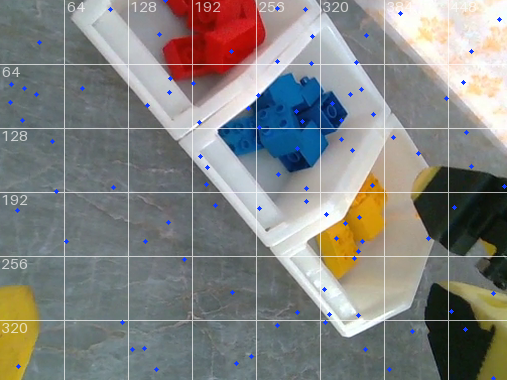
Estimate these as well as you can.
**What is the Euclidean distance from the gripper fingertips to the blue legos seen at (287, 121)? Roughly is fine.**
Roughly 26cm

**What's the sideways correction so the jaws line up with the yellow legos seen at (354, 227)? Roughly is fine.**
Right: 13cm

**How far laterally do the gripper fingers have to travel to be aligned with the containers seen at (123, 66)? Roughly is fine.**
Left: 8cm

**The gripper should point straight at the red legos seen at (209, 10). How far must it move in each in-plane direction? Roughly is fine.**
Left: 2cm, up: 4cm

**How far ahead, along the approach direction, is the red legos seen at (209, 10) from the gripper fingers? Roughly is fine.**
Roughly 29cm

